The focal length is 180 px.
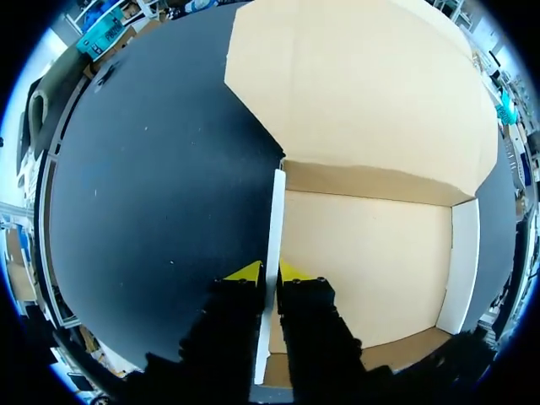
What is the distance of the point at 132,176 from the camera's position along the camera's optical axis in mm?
139

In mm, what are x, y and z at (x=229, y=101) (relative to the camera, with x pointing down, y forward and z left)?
(-89, 144, 39)

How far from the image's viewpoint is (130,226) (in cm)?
13.1

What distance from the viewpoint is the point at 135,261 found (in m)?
0.12

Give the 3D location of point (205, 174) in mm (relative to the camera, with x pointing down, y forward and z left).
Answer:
(-19, 133, 52)

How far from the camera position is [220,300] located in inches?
2.62

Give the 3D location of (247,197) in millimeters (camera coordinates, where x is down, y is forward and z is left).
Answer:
(0, 128, 17)

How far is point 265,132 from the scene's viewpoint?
0.14m

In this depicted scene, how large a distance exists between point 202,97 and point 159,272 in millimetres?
169

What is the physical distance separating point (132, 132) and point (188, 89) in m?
0.08

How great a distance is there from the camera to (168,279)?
0.398 feet

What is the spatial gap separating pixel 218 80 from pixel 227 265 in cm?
17.6

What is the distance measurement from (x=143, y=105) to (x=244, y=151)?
15.9 cm

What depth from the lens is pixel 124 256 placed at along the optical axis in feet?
0.41

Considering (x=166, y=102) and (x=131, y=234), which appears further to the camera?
(x=166, y=102)

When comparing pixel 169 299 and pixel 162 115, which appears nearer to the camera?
pixel 169 299

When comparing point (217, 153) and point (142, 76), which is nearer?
point (217, 153)

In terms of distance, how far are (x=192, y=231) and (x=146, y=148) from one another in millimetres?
102

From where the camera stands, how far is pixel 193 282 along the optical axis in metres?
0.12

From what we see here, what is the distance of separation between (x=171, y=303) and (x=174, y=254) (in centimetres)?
4.7

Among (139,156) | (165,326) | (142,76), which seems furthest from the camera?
(142,76)

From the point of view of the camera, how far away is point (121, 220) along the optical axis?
13.2 cm

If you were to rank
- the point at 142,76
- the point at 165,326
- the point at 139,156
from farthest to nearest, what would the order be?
the point at 142,76
the point at 139,156
the point at 165,326
